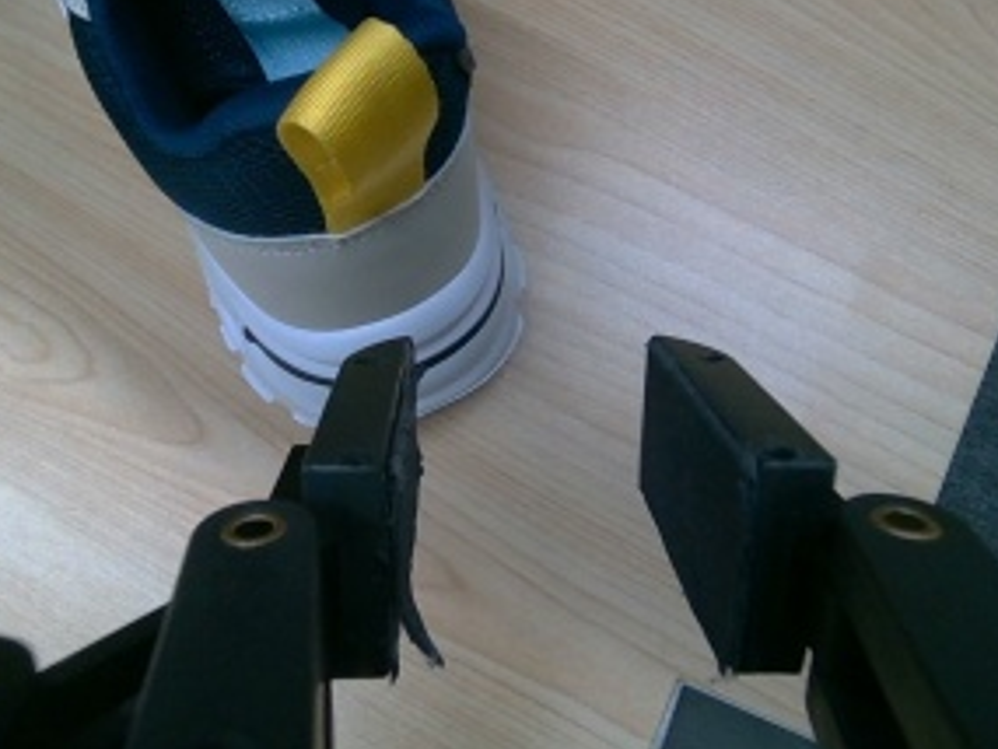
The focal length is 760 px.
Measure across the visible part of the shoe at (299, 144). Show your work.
Real span ≈ 5.9 cm
Opposite edges: (167, 191), (468, 86)
Span in pixels = √((468 - 167)² + (191 - 86)²) = 319 px
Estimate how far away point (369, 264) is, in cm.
15.0
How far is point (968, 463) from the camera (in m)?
0.844
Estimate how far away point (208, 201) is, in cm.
13.8
